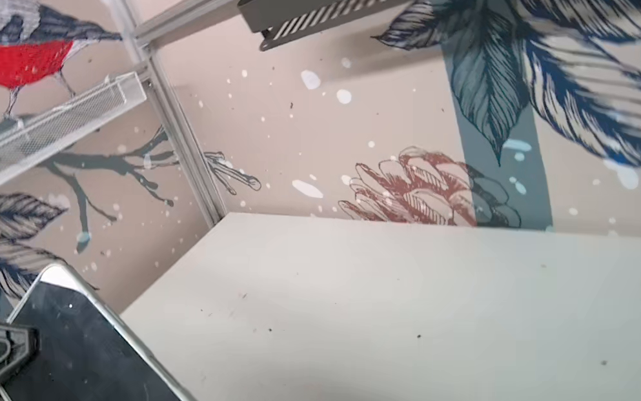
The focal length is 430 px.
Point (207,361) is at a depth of 594 millimetres.
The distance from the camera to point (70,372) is 211 millimetres.
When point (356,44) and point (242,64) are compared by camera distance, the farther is point (242,64).
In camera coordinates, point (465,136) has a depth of 651 millimetres.
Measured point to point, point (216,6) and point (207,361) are 505 millimetres apart.
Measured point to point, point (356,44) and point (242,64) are 219 millimetres apart.
